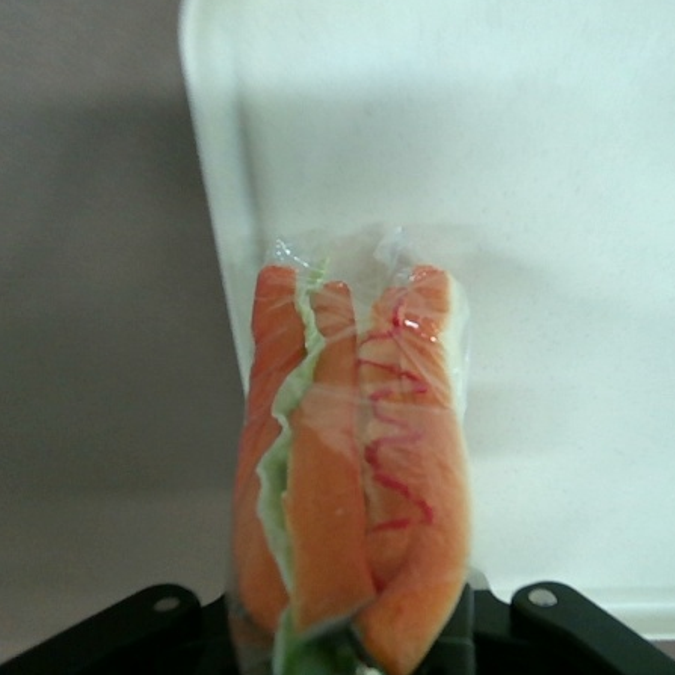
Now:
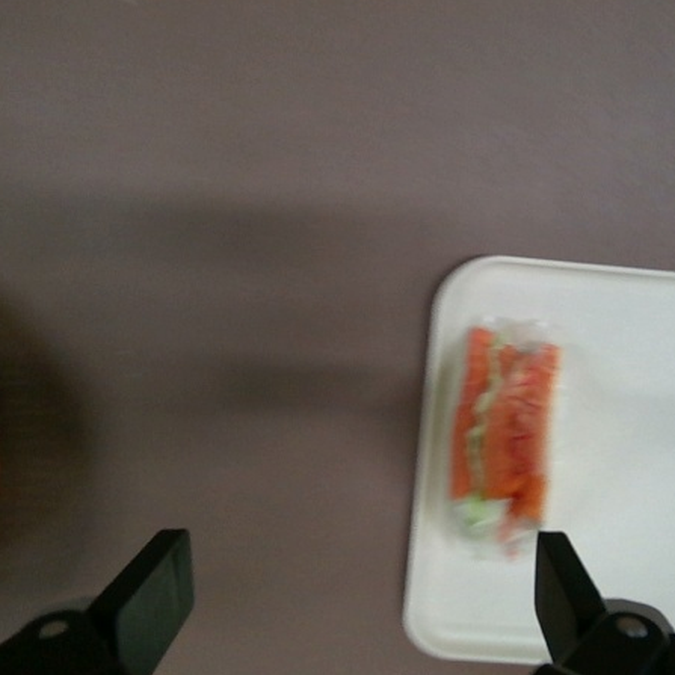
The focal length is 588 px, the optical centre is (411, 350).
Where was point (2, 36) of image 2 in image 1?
out of view
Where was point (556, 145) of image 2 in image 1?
out of view
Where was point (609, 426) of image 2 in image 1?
[566, 268]
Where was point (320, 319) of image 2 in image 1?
[1, 128]
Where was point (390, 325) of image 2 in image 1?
[129, 123]
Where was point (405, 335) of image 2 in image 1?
[162, 141]
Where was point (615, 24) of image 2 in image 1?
out of view
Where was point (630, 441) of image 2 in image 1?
[608, 292]
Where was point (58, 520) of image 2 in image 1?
out of view
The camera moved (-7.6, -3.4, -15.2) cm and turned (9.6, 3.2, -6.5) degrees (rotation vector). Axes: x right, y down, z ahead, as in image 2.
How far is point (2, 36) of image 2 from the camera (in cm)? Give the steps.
In image 1: out of view, so can't triangulate
Depth by eye ≈ 29.1 cm
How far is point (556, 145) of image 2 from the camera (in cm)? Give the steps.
In image 1: out of view, so can't triangulate
Depth by eye ≈ 30.5 cm
